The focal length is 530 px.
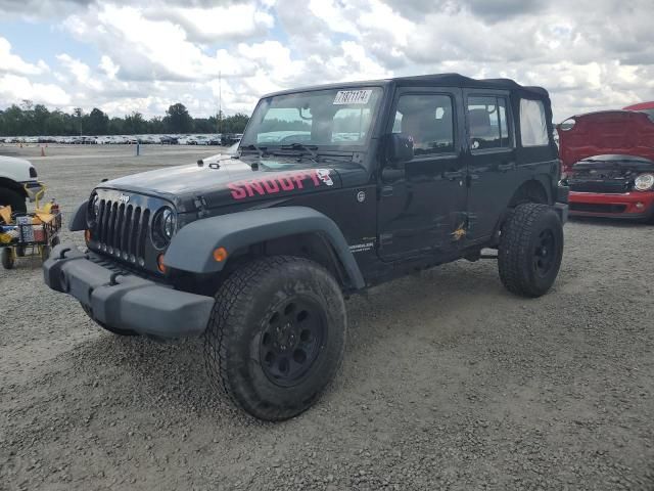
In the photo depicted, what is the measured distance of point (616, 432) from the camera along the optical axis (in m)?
2.78

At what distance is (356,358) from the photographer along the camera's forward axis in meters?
3.72

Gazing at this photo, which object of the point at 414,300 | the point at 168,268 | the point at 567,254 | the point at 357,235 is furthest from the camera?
the point at 567,254

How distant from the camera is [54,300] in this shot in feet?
16.3

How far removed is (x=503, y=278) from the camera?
15.7ft

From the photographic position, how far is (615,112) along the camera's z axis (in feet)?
28.7

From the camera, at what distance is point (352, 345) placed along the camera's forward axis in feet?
13.0

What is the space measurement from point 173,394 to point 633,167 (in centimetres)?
820

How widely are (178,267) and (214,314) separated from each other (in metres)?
0.32

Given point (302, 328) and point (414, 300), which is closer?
point (302, 328)

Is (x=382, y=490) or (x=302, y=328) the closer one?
(x=382, y=490)

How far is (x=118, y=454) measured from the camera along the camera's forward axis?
266cm

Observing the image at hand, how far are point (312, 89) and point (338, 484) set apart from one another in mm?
2834

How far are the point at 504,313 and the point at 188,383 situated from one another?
270 centimetres

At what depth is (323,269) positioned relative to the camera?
304 cm

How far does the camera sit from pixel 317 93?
3.99 m

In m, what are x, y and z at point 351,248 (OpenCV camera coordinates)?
(0.16, 0.02, 3.46)

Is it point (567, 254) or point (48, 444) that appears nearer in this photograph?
point (48, 444)

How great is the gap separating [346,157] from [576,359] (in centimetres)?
212

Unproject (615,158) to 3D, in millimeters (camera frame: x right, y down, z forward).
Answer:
(4844, -1466, 8844)

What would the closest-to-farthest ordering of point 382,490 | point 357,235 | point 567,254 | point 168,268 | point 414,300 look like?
point 382,490 → point 168,268 → point 357,235 → point 414,300 → point 567,254

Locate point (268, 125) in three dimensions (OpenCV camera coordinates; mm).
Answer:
(-481, -983, 4316)

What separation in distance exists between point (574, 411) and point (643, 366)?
3.01ft
